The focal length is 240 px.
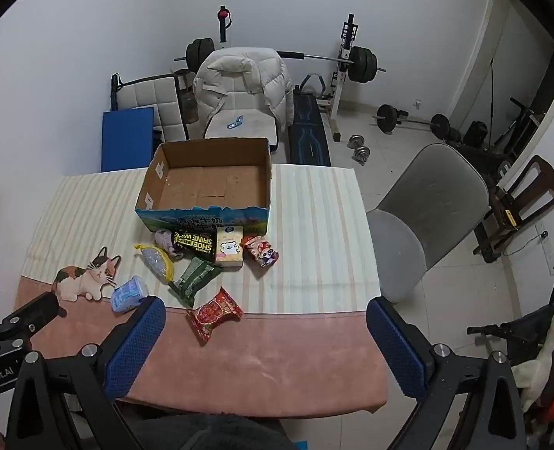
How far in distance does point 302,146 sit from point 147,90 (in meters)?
1.127

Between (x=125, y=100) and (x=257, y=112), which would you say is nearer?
(x=125, y=100)

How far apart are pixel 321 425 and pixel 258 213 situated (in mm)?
1158

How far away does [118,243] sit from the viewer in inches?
22.67

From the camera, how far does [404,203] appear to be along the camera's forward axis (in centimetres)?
98.8

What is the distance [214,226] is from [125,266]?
0.269 m

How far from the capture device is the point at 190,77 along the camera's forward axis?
5.472ft

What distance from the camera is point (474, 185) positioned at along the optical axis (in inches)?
26.69

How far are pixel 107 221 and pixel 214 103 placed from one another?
3.536ft

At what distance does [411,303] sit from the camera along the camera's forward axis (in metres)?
1.305

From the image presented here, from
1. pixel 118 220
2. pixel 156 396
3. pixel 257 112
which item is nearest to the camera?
pixel 156 396

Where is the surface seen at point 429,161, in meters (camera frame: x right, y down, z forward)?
(0.617, -0.259, 0.820)

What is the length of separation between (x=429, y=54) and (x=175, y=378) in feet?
9.721

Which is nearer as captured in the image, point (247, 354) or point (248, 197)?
point (247, 354)

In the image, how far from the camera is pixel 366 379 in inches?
17.60

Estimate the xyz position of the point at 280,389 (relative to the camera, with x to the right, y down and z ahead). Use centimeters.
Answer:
(1.1, 35.1, 43.3)

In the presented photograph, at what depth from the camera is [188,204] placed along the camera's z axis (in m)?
0.654

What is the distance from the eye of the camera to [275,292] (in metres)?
0.552

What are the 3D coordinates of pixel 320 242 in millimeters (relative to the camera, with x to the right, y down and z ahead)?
(115, 45, 633)

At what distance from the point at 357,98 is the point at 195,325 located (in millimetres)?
2553

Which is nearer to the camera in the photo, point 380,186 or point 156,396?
point 156,396

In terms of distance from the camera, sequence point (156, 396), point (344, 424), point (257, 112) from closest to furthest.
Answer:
1. point (156, 396)
2. point (344, 424)
3. point (257, 112)

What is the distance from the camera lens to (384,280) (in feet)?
3.123
